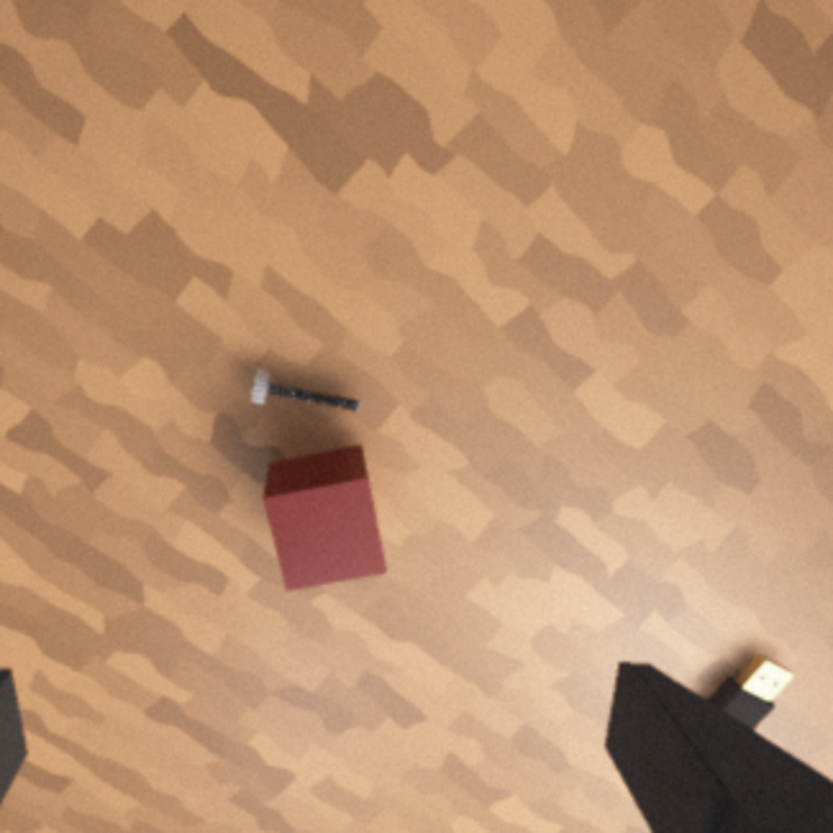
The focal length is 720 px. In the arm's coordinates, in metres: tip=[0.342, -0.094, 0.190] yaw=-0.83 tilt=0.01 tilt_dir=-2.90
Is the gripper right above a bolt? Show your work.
Bolt: pixel (293, 393)
Spot straight below the gripper: (314, 443)
Gap right in the picture ≈ -0.006 m
Gap up in the picture ≈ 0.016 m
Picture right, in the arm's axes = (cos(yaw), sin(yaw)) = (cos(-0.83), sin(-0.83)) = (0.675, -0.738)
Picture up, in the arm's axes = (-sin(yaw), cos(yaw)) = (0.738, 0.675)
Move = gap right · picture right + gap up · picture up = -0.006 · (0.675, -0.738) + 0.016 · (0.738, 0.675) = (0.008, 0.015) m
Target = tip + move = (0.342, -0.094) + (0.008, 0.015) = (0.350, -0.079) m
Length of the move = √(0.008² + 0.015²) = 0.017 m
Lined up (within 0.02 m)? 0.017 < 0.02, so yes
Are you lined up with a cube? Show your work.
Cube: pixel (324, 519)
Spot straight below the gripper: (314, 443)
Gap right in the picture ≈ 0.003 m
Gap up in the picture ≈ -0.012 m
Picture right, in the arm's axes = (cos(yaw), sin(yaw)) = (cos(-0.83), sin(-0.83)) = (0.675, -0.738)
Picture up, in the arm's axes = (-sin(yaw), cos(yaw)) = (0.738, 0.675)
Move = gap right · picture right + gap up · picture up = 0.003 · (0.675, -0.738) + (-0.012) · (0.738, 0.675) = (-0.007, -0.010) m
Target = tip + move = (0.342, -0.094) + (-0.007, -0.010) = (0.335, -0.104) m
Length of the move = √((-0.007)² + (-0.010)²) = 0.012 m
Lined up (within 0.02 m)? 0.012 < 0.02, so yes
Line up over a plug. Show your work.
Plug: pixel (752, 690)
Spot straight below the gripper: (314, 443)
Gap right in the picture ≈ 0.145 m
Gap up in the picture ≈ -0.087 m
Picture right, in the arm's axes = (cos(yaw), sin(yaw)) = (cos(-0.83), sin(-0.83)) = (0.675, -0.738)
Picture up, in the arm's axes = (-sin(yaw), cos(yaw)) = (0.738, 0.675)
Move = gap right · picture right + gap up · picture up = 0.145 · (0.675, -0.738) + (-0.087) · (0.738, 0.675) = (0.034, -0.166) m
Target = tip + move = (0.342, -0.094) + (0.034, -0.166) = (0.376, -0.260) m
Length of the move = √(0.034² + (-0.166)²) = 0.169 m
Lined up to begin with (within 0.02 m)? 0.169 ≥ 0.02, so no
